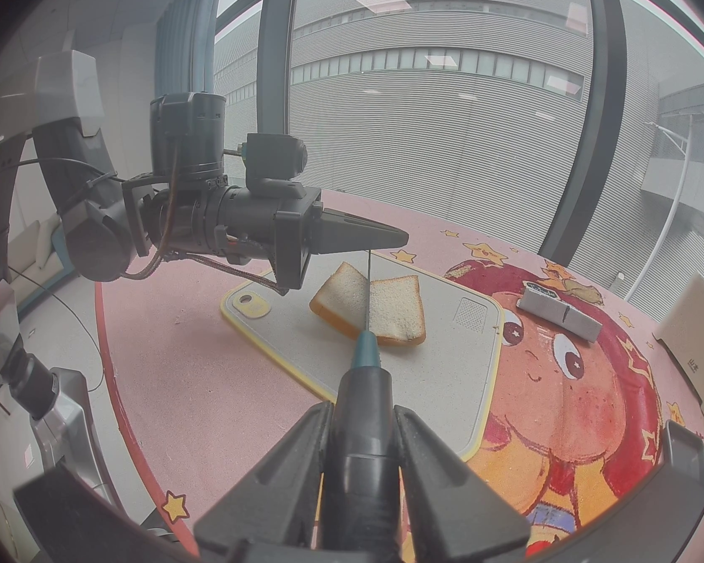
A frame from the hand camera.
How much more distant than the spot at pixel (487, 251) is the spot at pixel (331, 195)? 22.2 centimetres more distance.
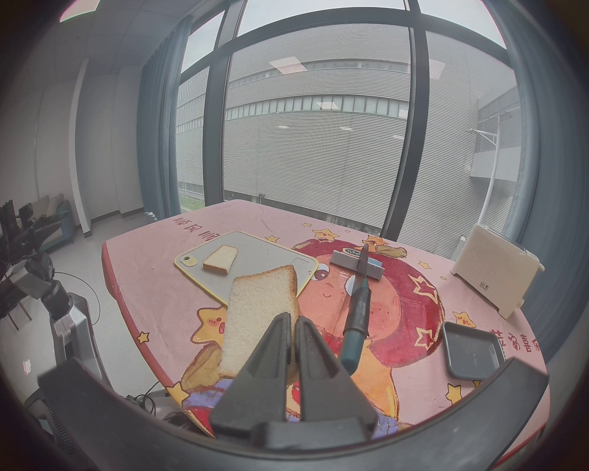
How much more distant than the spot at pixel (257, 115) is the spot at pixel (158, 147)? 29.2 centimetres more distance.
